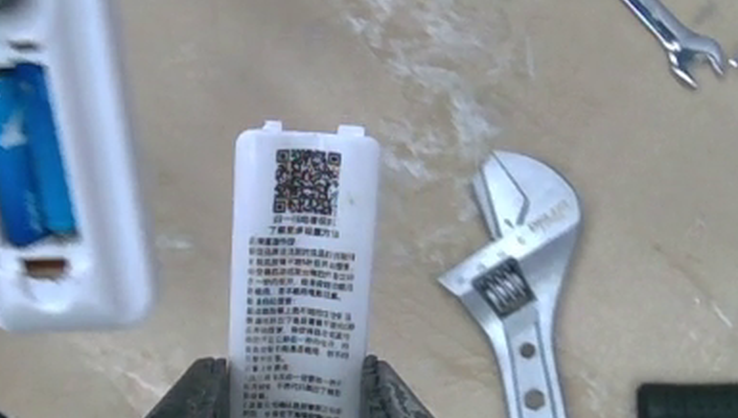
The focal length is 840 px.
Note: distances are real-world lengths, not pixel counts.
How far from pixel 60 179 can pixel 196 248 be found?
0.661ft

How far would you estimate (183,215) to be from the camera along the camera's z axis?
1.288 ft

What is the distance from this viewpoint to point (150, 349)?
0.389 meters

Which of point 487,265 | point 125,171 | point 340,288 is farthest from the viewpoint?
point 487,265

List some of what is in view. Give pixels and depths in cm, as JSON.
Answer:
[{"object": "red-handled wrench", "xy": [516, 280], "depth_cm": 35.6}, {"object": "batteries", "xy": [22, 152], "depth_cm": 18.8}, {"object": "battery cover", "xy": [305, 280], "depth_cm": 13.9}, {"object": "table", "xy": [344, 50], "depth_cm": 38.8}]

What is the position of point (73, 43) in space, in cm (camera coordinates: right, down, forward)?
(-6.5, -3.6, 17.9)

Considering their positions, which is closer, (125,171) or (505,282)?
(125,171)

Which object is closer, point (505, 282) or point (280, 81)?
point (505, 282)

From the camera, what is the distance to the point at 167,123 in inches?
15.66

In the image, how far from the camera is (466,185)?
37.5cm

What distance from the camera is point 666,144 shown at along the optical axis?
365 millimetres

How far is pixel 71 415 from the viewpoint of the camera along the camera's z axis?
39.2 cm

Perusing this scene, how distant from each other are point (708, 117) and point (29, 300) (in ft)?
0.937

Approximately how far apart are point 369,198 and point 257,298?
0.082 ft

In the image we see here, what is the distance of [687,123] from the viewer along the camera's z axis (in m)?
0.364

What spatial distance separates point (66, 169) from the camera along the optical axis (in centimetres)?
18.9

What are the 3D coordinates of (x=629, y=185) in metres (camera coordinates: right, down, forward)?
(0.111, -0.010, 0.366)

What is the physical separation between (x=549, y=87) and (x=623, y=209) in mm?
62
